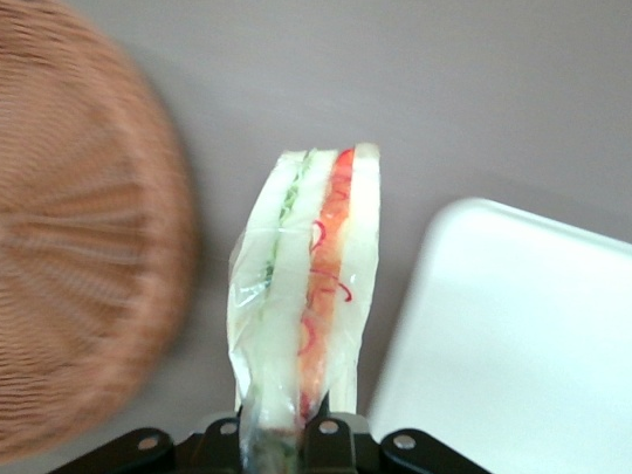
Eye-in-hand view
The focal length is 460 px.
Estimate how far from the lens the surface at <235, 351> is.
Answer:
Approximately 0.134 metres
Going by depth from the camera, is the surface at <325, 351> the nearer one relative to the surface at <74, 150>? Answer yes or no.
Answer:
Yes
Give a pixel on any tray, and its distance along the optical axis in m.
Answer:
<545, 359>, 0.324 metres
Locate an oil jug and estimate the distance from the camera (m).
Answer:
Can't see any oil jug
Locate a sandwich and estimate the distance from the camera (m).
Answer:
<306, 276>, 0.147 metres
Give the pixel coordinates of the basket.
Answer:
<55, 229>
